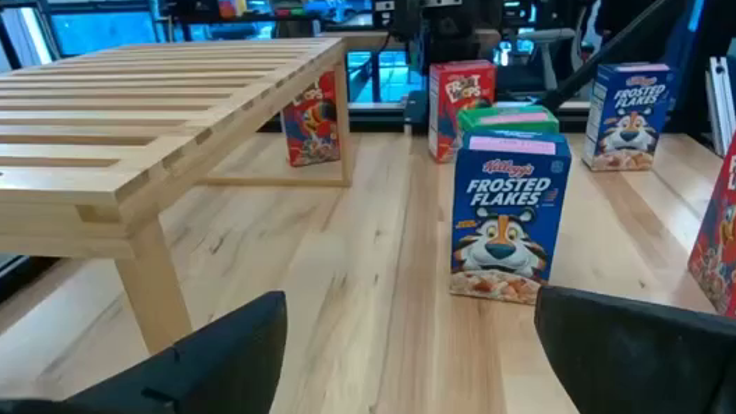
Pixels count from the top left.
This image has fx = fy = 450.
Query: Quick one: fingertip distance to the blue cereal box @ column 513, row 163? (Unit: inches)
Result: 9.0 inches
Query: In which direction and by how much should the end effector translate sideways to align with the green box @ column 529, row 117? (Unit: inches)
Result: 4.6 inches to the right
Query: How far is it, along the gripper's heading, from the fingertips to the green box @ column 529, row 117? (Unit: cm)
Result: 27.2 centimeters
